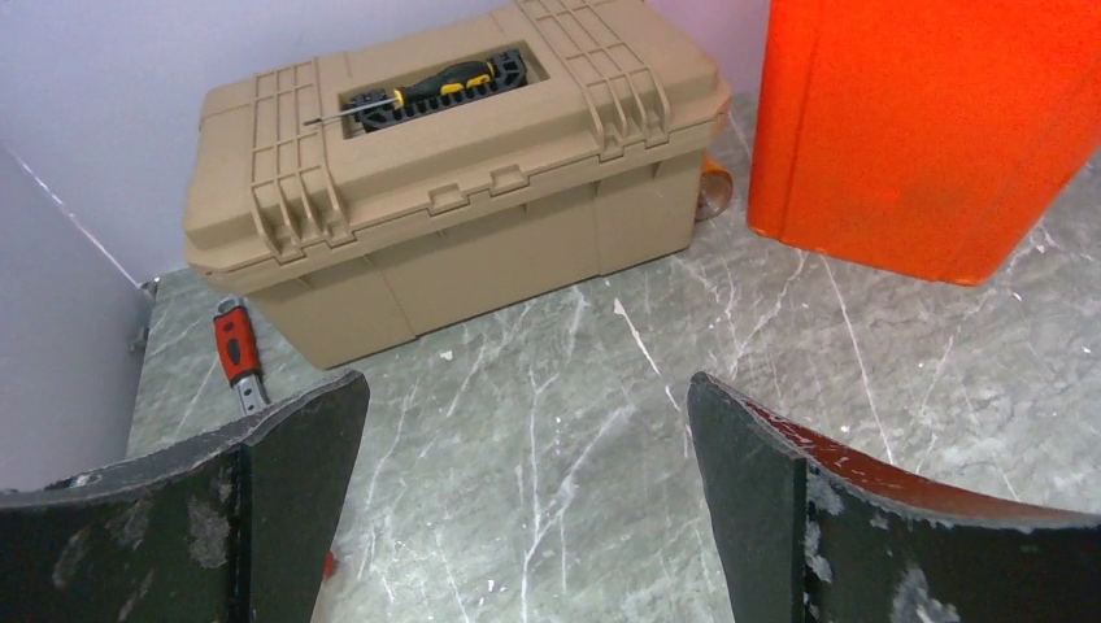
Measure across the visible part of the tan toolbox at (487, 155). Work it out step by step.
Actual size ≈ 43.1 cm
Opposite edges: (186, 257), (721, 77)
Size in pixels = √((721 - 186)² + (257 - 77)²) = 564 px
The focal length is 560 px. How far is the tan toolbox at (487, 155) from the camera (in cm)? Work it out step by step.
Distance from the camera = focal length × actual size / size in pixels = 560 × 43.1 / 564 = 42.8 cm
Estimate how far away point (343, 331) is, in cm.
52.4
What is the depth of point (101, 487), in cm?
7.2
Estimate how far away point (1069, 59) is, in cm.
35.7
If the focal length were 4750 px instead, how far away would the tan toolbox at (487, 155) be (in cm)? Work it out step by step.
Distance from the camera = focal length × actual size / size in pixels = 4750 × 43.1 / 564 = 363.0 cm
